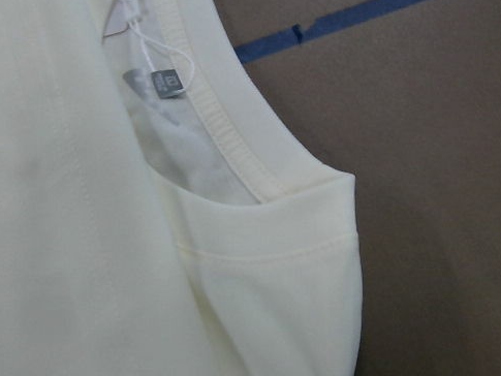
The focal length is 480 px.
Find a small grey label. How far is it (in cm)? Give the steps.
Location: (166, 84)
Edges: (155, 88), (178, 79)
Size in the image = √((178 − 155)² + (88 − 79)²) = 25 px
Real size ≈ 1.2 cm
Depth = focal length × real size / size in the image = 480 × 1.2 / 25 = 23.0 cm
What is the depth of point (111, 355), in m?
0.188
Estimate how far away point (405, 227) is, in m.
0.199
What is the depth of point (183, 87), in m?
0.225
